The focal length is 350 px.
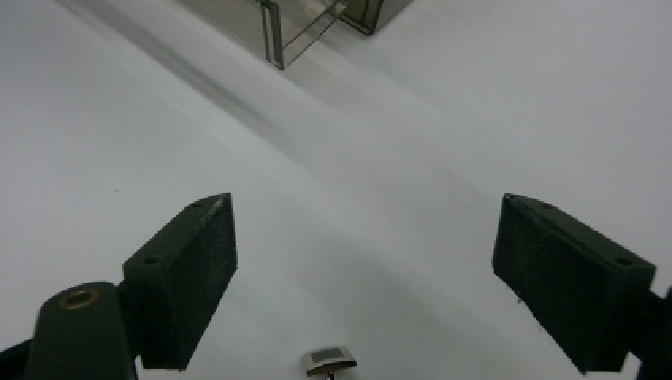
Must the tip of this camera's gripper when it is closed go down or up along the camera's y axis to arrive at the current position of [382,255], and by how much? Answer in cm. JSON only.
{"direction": "down", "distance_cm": 2.1}

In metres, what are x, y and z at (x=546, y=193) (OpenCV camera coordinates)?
(0.102, 0.002, 0.167)

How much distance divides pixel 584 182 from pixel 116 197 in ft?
0.708

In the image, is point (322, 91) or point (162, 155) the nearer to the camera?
point (162, 155)

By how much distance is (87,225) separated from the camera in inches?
5.09

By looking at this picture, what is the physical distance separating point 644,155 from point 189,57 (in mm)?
247

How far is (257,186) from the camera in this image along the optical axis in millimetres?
146

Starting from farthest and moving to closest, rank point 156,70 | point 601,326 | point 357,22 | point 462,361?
point 357,22 > point 156,70 > point 462,361 > point 601,326

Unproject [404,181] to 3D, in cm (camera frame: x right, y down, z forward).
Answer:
(3.2, -0.4, 15.8)

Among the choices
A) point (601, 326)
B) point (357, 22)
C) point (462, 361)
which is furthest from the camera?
point (357, 22)

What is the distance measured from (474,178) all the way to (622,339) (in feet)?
0.353

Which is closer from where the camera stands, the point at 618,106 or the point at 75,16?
the point at 75,16

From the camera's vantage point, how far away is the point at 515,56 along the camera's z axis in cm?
20.7

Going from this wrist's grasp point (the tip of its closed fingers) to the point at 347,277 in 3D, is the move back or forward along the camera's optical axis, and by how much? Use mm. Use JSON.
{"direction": "forward", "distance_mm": 23}

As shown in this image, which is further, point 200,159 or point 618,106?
point 618,106

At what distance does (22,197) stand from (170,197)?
5.3 centimetres

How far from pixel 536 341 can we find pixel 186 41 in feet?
0.689

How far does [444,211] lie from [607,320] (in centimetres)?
9.3

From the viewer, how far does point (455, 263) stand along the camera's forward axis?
0.474 feet

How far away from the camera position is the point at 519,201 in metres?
0.084

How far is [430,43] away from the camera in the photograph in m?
0.200

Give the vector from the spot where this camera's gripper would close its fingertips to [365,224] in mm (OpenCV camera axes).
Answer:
(4, 8, 34)

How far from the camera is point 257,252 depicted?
0.134 metres

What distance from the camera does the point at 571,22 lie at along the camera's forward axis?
0.230 metres

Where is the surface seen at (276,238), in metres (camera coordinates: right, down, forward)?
(-0.024, 0.019, 0.138)

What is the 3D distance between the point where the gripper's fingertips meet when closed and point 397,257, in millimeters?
40

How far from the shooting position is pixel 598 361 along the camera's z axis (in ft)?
0.215
